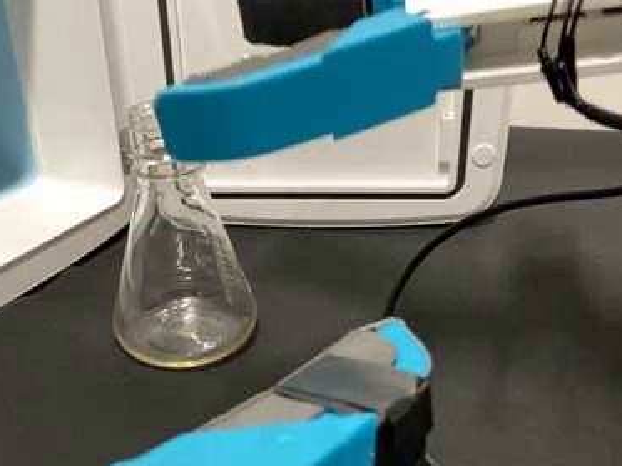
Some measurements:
[request] Find the flask and give the pixel.
[reply] <184, 266>
